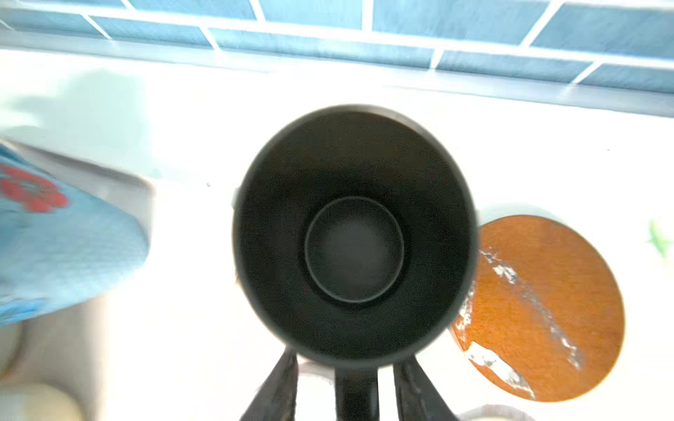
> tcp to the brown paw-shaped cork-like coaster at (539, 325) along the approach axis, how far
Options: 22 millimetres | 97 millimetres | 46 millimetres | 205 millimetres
46 millimetres
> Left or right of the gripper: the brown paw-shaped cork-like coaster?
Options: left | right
right
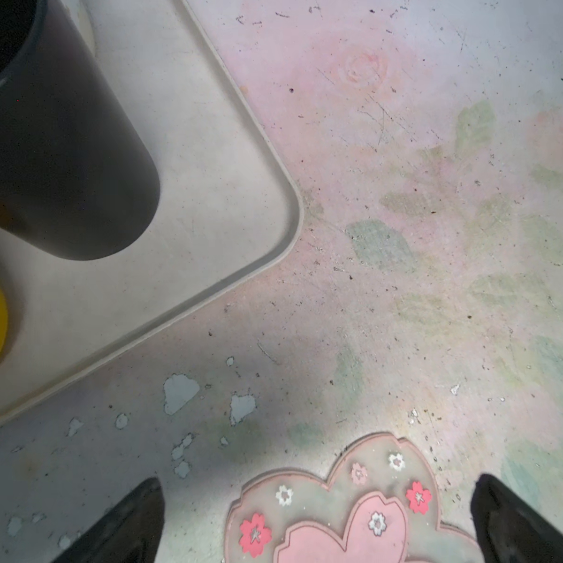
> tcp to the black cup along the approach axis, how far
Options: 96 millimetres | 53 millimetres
53 millimetres
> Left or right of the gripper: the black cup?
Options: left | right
left
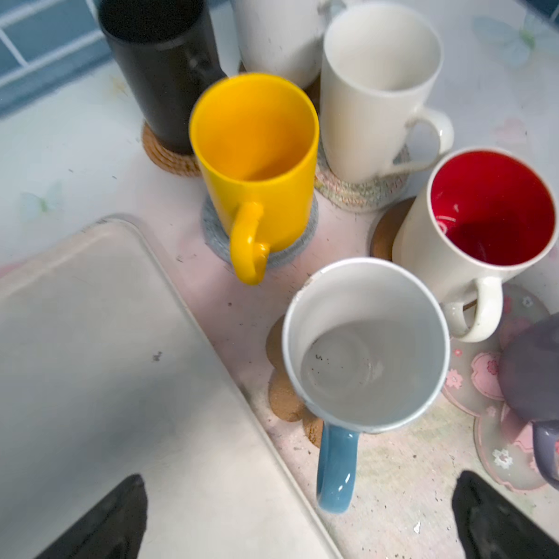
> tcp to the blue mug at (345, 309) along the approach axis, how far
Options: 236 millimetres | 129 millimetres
129 millimetres
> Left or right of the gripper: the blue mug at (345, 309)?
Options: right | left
right
